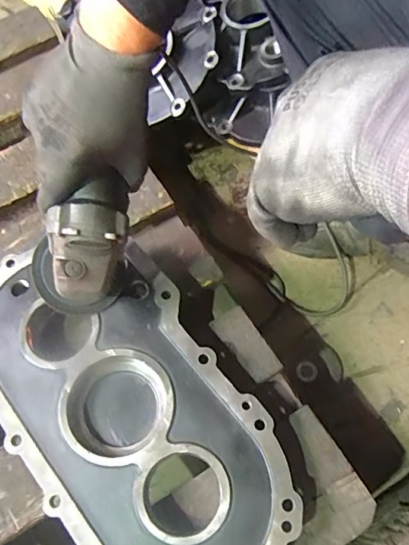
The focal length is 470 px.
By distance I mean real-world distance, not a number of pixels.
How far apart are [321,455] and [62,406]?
26.7 centimetres

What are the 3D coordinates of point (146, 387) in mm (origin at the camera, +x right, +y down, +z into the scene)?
(-63, 124, 487)

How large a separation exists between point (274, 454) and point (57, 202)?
0.303 metres

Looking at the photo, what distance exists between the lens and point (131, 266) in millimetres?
523

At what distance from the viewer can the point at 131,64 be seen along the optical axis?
0.357m

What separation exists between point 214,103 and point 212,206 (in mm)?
161

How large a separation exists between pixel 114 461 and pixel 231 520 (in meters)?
0.122

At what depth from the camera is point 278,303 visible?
0.682m

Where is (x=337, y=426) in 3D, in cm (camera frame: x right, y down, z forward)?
(17.7, 20.8, 62.0)

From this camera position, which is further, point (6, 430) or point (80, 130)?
point (6, 430)

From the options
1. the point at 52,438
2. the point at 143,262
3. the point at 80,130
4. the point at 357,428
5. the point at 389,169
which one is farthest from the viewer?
the point at 357,428

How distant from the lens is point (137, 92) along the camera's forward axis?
0.372 meters

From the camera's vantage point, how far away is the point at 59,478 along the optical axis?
0.428 meters

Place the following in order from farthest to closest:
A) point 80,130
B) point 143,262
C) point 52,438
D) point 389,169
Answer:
1. point 143,262
2. point 52,438
3. point 80,130
4. point 389,169

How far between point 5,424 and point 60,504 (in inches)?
3.82

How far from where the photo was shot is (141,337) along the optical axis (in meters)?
0.488

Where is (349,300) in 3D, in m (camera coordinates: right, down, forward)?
(0.207, 0.043, 0.678)

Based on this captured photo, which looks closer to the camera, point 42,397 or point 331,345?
point 42,397

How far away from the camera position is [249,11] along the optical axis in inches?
27.74

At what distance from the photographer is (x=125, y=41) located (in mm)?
346

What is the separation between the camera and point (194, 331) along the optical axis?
52.3 centimetres

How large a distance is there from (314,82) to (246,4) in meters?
0.546
